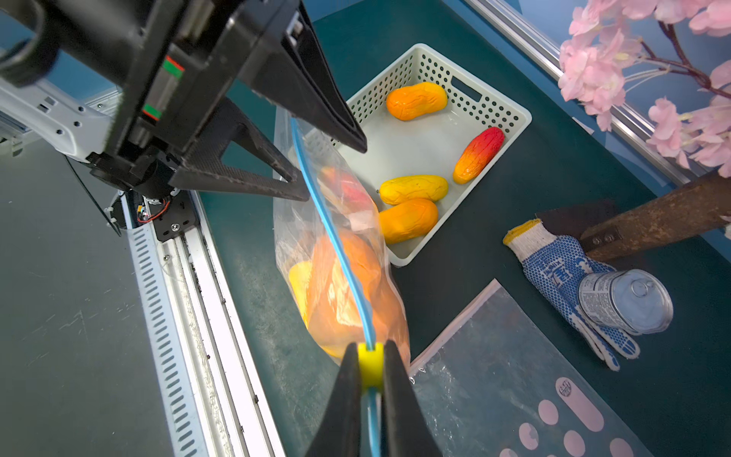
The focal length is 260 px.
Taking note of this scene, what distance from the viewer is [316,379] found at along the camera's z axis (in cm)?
37.6

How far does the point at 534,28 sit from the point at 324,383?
741mm

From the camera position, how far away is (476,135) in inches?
20.25

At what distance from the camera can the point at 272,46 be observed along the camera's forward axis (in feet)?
0.326

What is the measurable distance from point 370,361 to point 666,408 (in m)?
0.523

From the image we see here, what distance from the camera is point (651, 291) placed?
0.336 metres

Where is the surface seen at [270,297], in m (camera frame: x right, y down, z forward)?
(-0.156, 0.127, 0.420)

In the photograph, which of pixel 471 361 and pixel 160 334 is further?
pixel 160 334

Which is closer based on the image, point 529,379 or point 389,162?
point 529,379

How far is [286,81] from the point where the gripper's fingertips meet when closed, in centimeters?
11.2

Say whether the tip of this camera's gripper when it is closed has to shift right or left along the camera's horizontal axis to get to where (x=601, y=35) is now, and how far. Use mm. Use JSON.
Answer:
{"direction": "right", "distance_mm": 206}

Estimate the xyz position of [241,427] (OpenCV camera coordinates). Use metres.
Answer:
(-0.174, 0.281, 0.360)

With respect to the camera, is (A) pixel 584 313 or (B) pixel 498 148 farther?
(B) pixel 498 148

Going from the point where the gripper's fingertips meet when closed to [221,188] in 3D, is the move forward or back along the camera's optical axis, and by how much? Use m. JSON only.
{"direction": "forward", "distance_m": 0.056}

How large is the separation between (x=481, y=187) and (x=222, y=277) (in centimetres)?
48.2

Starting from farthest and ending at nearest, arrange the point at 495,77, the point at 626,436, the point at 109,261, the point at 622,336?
the point at 495,77 > the point at 109,261 > the point at 622,336 > the point at 626,436

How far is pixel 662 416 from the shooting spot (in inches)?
13.57

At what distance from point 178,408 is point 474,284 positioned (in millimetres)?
474

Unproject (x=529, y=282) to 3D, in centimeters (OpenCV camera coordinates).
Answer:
(26.5, 10.2, 41.3)

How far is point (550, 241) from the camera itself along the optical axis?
42.2cm

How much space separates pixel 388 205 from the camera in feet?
1.513

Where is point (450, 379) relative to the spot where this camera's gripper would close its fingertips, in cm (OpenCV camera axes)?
(12.2, 17.2, 27.4)

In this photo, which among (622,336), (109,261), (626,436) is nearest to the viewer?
(626,436)

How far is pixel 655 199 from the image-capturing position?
0.323 m

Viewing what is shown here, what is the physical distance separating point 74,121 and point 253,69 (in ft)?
1.241

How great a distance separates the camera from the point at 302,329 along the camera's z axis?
0.401 meters

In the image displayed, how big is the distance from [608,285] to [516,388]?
183mm
